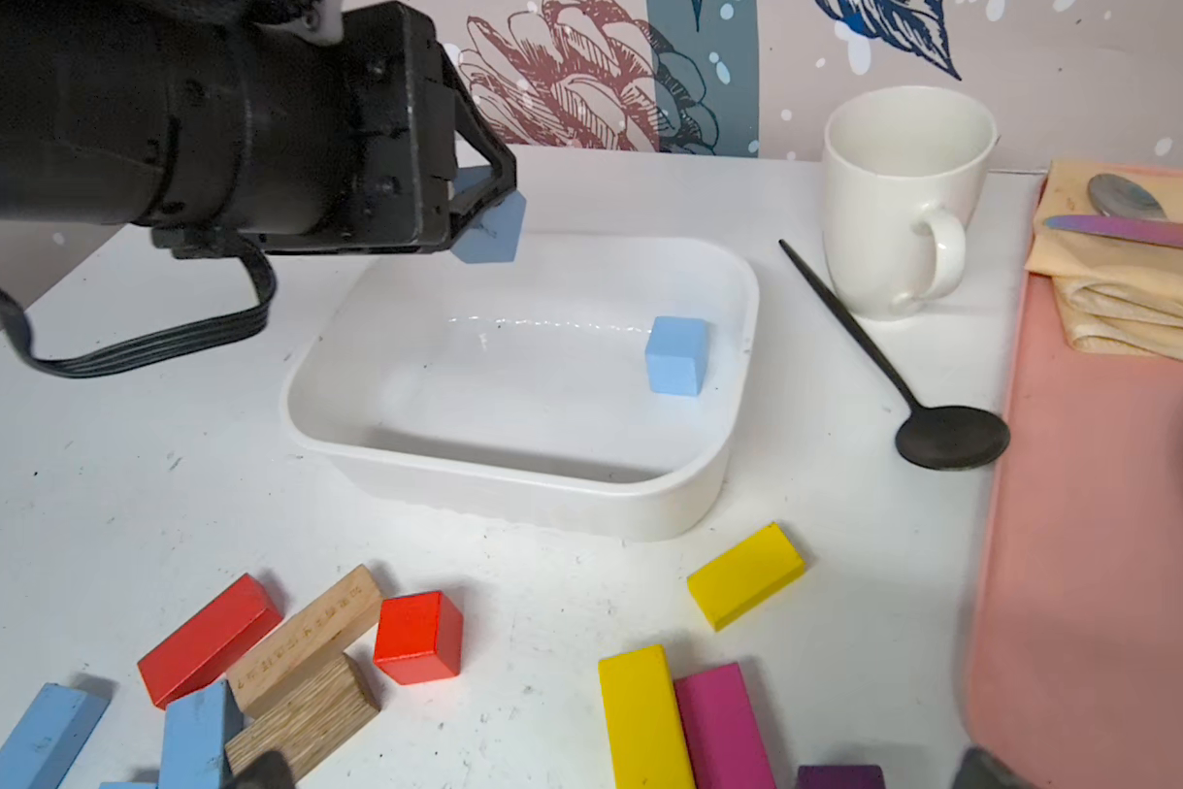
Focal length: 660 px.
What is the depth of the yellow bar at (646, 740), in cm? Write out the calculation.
Real span ≈ 2.8 cm
Opposite edges: (610, 748), (682, 733)
Span in pixels = √((682 − 610)² + (748 − 733)²) = 74 px
Depth = focal length × real span / span in pixels = 660 × 2.8 / 74 = 25.0 cm
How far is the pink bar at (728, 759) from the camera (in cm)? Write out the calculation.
Real span ≈ 2.8 cm
Opposite edges: (694, 770), (765, 749)
Span in pixels = √((765 − 694)² + (770 − 749)²) = 74 px
Depth = focal length × real span / span in pixels = 660 × 2.8 / 74 = 25.0 cm
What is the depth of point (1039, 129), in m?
0.464
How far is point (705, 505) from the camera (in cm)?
31.9
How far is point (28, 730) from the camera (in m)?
0.311
